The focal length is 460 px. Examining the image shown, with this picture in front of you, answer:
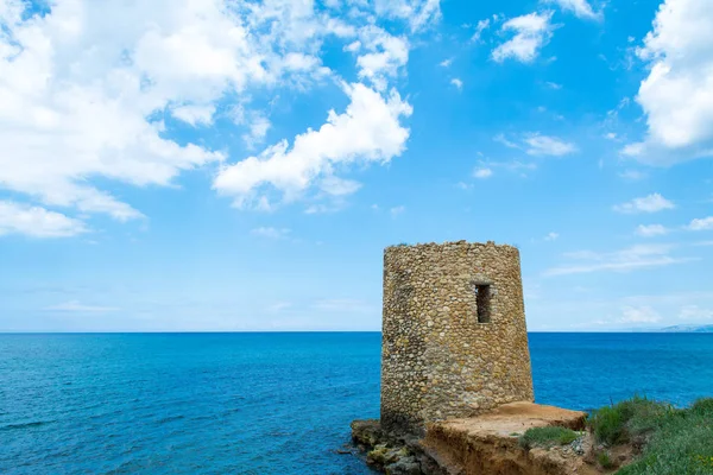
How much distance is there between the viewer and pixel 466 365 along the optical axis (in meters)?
14.5

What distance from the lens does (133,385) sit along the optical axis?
130ft

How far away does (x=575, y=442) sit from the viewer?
380 inches

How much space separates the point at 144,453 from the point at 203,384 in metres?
23.0

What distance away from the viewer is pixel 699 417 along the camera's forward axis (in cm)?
817

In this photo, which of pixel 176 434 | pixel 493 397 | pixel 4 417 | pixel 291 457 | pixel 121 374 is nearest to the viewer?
pixel 493 397

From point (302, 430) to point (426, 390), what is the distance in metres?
9.46

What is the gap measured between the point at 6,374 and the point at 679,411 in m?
58.8

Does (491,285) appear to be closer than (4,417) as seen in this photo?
Yes

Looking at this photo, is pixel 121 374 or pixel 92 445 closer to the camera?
pixel 92 445

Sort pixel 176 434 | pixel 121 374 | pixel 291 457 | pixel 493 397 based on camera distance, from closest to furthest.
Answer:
pixel 493 397 → pixel 291 457 → pixel 176 434 → pixel 121 374

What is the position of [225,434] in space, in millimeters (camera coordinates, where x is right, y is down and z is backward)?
(-6052, 9065, -21109)

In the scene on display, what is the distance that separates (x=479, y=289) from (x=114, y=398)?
92.9ft

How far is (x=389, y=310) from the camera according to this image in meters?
16.3

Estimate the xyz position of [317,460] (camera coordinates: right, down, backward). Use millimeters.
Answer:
(-1415, 8164, -16781)

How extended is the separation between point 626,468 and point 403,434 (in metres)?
8.75

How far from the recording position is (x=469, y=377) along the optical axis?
1443 centimetres

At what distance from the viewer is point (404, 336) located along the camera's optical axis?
50.8 feet

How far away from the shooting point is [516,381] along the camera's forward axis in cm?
1523

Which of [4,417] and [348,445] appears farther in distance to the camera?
[4,417]

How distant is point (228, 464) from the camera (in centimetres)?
1653

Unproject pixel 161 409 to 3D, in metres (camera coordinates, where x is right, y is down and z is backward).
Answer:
(-12.02, 10.56, -28.16)

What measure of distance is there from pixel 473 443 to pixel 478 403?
2735 mm
